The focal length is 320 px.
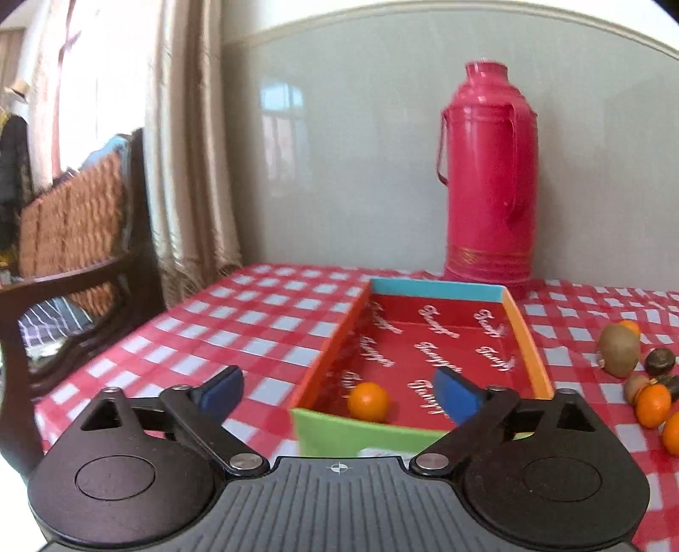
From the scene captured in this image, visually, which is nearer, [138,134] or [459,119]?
[459,119]

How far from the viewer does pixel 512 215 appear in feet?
1.220

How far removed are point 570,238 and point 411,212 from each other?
32.0 cm

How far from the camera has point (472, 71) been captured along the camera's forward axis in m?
0.352

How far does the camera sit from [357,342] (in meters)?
0.336

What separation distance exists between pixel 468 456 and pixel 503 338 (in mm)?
306

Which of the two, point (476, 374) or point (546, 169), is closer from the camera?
point (476, 374)

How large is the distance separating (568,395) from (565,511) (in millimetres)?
55

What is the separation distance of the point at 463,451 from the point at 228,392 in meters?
0.094

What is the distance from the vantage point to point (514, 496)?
4.5cm

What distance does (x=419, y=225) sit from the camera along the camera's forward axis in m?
0.579

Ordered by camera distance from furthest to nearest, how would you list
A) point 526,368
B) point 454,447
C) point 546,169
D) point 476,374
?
point 546,169
point 476,374
point 526,368
point 454,447

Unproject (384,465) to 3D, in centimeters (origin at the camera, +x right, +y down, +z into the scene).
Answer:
(1.0, 3.7, 6.0)

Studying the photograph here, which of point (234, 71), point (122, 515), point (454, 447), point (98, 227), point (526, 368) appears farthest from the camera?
point (98, 227)

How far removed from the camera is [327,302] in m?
0.467

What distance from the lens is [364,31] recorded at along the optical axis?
470mm

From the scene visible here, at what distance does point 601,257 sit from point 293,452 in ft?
2.043

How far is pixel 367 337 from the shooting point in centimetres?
36.4

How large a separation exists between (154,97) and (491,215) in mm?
710

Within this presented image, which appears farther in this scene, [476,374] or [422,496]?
[476,374]

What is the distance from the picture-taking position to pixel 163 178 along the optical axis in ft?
1.883

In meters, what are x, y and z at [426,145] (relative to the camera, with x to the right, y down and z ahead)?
(0.159, -0.273, 0.522)

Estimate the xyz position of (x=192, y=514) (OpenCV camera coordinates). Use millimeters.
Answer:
(-26, 39, 41)
